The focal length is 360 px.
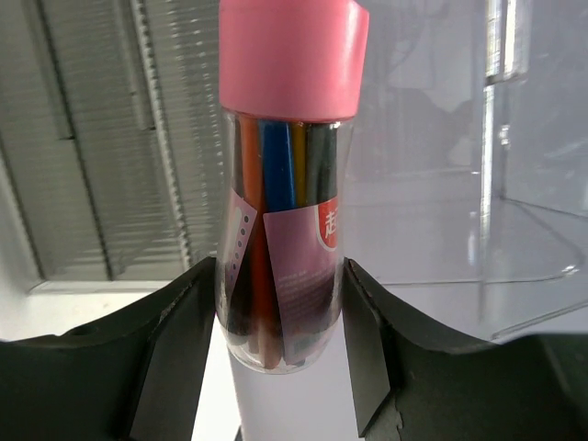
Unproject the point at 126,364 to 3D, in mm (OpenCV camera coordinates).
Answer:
(-31, 26, 67)

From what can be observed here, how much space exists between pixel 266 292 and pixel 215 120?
10.5 centimetres

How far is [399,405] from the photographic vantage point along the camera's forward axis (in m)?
0.07

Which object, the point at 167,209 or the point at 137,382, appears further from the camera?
the point at 167,209

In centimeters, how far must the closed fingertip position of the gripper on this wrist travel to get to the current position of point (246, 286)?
3.3

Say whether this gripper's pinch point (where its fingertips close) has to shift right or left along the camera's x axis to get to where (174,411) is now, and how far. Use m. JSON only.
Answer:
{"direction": "left", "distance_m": 0.025}

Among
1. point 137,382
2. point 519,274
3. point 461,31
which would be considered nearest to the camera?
point 137,382

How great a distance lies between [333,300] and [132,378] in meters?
0.08

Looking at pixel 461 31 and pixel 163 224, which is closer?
pixel 163 224

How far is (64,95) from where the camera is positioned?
0.618 ft

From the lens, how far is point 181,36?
17.3 centimetres

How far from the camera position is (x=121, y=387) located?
65 mm

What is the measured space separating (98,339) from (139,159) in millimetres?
146

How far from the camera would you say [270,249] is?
112mm

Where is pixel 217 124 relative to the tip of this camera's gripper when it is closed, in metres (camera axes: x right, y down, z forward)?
(-0.033, -0.068, 0.034)

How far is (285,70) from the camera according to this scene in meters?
0.09

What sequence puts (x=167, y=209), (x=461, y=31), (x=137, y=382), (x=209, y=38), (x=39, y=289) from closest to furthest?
(x=137, y=382) → (x=209, y=38) → (x=167, y=209) → (x=39, y=289) → (x=461, y=31)

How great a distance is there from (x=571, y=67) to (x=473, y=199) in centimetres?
16.5

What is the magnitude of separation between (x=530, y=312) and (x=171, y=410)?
51.2 cm

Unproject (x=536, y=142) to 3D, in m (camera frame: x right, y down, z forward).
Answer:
(0.273, -0.094, 0.401)

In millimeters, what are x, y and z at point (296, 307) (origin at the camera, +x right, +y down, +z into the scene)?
(1, 27, 120)

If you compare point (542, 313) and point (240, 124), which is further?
point (542, 313)

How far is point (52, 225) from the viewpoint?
0.704 ft

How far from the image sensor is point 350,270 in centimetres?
12.9

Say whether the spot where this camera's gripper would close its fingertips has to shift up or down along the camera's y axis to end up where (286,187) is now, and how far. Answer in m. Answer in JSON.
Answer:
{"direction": "up", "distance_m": 0.028}

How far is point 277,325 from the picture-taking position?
0.12 m

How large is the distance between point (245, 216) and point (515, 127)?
40.1 centimetres
